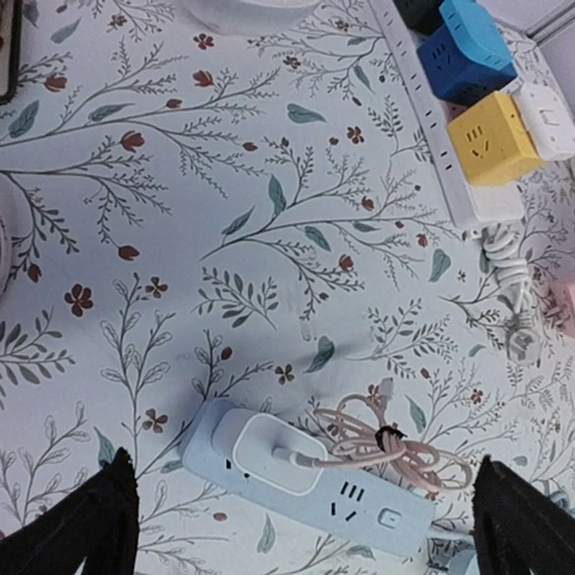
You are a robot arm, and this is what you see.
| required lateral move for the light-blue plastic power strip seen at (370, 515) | Right |
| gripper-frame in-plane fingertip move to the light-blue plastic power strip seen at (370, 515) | Right 0.040 m and down 0.136 m |
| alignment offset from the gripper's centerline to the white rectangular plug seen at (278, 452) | Left 0.012 m and down 0.049 m |
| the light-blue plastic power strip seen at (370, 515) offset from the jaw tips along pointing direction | 0.075 m |
